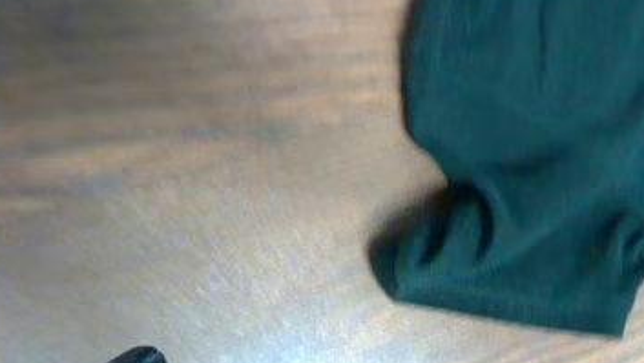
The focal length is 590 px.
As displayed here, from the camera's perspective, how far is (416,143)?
30.5 centimetres

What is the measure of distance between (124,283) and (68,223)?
0.111 feet

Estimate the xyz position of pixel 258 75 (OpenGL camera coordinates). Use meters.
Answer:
(-0.029, 0.051, -0.295)

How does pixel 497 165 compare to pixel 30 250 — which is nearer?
pixel 30 250

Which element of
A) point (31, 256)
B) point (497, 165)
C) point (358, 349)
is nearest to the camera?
point (31, 256)

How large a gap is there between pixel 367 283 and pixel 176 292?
86mm

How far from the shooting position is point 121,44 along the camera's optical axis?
0.929 ft

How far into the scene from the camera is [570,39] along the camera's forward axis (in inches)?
13.36

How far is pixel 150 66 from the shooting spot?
0.284 metres

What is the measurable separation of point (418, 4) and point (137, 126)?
15.8 cm

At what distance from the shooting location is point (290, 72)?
0.978 feet

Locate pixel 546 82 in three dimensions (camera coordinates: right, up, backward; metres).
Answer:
(0.131, 0.058, -0.330)

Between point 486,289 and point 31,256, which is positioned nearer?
point 31,256

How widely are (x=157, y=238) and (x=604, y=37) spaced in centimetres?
28.1

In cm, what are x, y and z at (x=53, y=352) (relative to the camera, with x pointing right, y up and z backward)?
(-10.4, -6.8, -25.6)

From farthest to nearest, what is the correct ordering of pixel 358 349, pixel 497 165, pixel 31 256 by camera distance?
pixel 497 165 → pixel 358 349 → pixel 31 256

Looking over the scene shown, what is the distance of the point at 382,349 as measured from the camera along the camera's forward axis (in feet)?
0.930

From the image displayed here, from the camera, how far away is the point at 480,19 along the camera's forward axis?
32.6 centimetres

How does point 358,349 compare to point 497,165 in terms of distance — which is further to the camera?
point 497,165

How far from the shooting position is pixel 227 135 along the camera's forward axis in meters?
0.286

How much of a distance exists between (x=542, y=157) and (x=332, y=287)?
0.138 metres

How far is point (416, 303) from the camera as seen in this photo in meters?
0.288

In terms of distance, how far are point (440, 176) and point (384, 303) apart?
7.2 centimetres
